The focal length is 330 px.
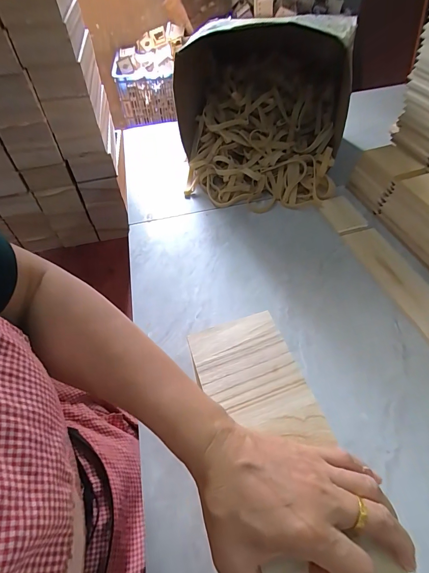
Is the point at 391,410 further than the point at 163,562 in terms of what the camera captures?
Yes

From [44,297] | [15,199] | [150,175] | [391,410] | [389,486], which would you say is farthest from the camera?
[150,175]

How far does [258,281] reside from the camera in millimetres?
498

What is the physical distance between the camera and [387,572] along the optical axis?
231 mm

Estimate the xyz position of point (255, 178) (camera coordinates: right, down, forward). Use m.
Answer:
(0.081, -0.210, 0.636)

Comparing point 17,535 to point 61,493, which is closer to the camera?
point 17,535

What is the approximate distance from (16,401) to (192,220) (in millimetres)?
461

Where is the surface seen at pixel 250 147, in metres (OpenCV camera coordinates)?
(0.071, -0.279, 0.658)

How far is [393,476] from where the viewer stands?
32.1cm

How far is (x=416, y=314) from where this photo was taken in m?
0.44

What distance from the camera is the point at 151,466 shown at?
0.34 m

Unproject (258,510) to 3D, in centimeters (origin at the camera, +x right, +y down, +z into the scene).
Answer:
(3.0, 15.1, 22.2)

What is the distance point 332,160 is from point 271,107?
176 mm

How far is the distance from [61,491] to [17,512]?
35 mm

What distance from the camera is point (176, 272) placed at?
0.53 meters

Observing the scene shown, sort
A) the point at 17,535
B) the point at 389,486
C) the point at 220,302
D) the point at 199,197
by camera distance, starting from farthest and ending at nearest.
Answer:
the point at 199,197, the point at 220,302, the point at 389,486, the point at 17,535

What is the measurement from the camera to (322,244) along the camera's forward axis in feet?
1.75

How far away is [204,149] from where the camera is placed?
2.255 ft

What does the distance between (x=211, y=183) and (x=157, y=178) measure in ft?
1.53

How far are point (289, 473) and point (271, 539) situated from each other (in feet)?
0.14

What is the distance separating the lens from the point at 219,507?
22.6 cm

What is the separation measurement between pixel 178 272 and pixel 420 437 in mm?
375

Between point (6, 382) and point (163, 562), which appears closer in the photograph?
point (6, 382)
